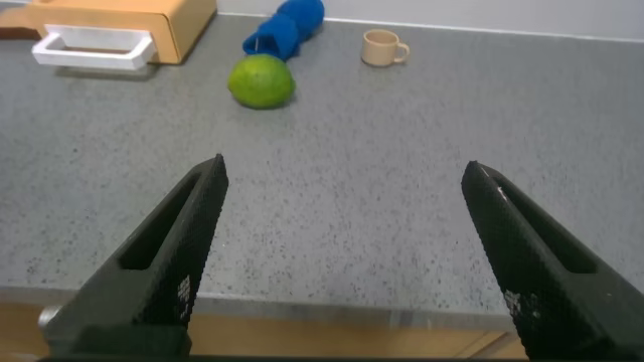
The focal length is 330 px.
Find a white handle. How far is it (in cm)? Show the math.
Position in the image: (82, 36)
Opposite edges: (38, 44), (155, 51)
Size in the image = √((155 - 38)² + (51 - 44)²) = 117 px
Actual size ≈ 15.2 cm
Distance = focal length × actual size / size in the image = 330 × 15.2 / 117 = 42.9 cm
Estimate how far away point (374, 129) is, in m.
0.412
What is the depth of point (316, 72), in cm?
49.8
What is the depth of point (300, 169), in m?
0.359
